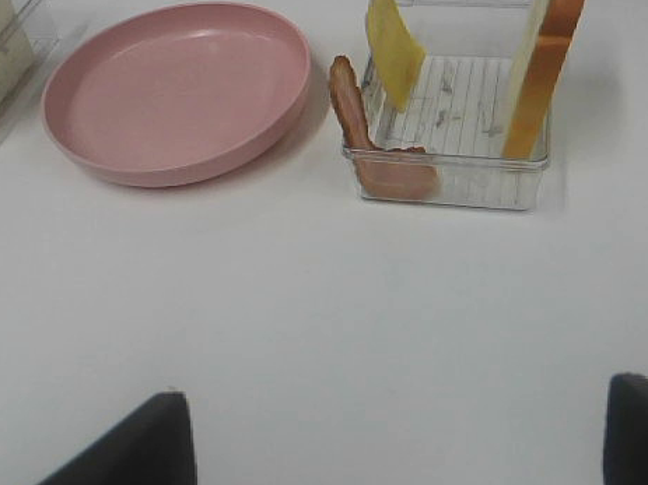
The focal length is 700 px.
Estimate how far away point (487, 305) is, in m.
0.420
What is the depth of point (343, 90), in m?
0.435
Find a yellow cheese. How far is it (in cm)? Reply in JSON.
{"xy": [398, 58], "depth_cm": 54.1}
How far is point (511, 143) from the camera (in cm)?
46.9
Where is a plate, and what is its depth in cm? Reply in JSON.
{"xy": [181, 92], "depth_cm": 56.4}
